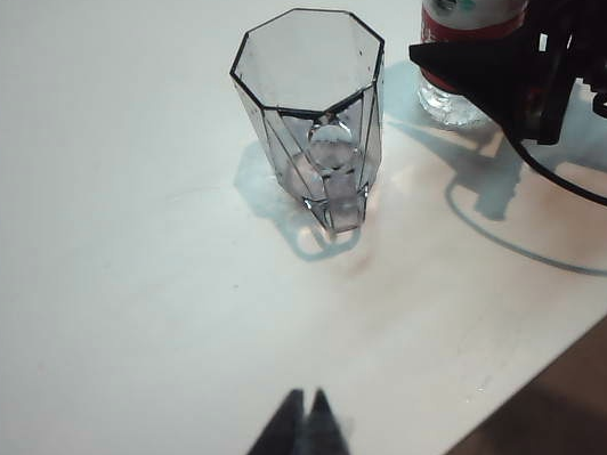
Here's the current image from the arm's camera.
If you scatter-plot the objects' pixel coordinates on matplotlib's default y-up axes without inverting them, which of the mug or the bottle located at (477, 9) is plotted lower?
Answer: The bottle.
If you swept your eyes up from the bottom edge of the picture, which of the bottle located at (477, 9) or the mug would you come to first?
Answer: The mug.
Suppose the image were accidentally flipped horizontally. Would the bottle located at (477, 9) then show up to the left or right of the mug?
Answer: Left.
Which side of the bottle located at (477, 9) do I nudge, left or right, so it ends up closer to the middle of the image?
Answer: Right.
